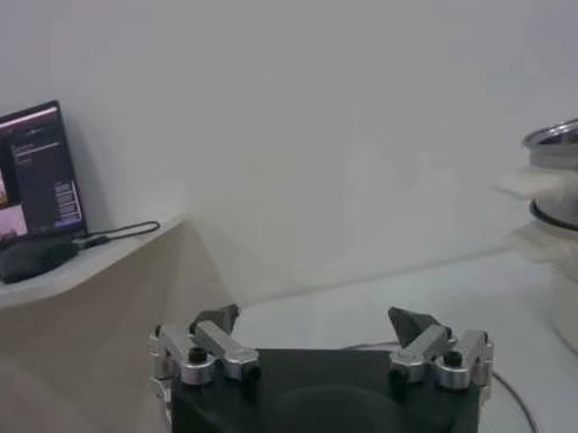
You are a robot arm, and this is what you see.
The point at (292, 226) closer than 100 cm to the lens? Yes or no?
Yes.
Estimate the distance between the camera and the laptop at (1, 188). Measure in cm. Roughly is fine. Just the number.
74
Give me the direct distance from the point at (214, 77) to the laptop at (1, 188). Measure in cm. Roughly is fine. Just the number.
46
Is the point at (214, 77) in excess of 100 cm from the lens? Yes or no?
No.
